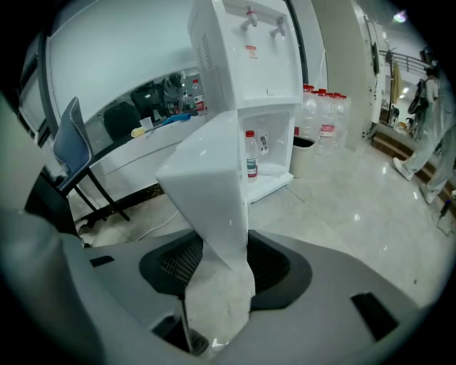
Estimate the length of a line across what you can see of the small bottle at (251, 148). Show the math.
True size: about 21.7 cm
Opposite edges: (251, 130), (251, 182)
Size in pixels = 182 - 130 = 52 px
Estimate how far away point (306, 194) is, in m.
0.47
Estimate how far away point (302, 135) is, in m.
0.58
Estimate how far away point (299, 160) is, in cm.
49.9
